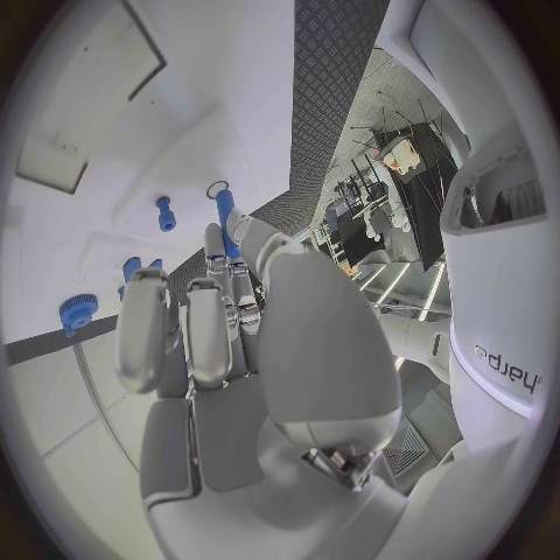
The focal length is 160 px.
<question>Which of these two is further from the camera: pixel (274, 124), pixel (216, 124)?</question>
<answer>Pixel (274, 124).</answer>
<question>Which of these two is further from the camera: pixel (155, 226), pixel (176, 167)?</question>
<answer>Pixel (155, 226).</answer>
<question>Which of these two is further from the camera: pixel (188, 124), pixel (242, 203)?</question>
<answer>Pixel (242, 203).</answer>
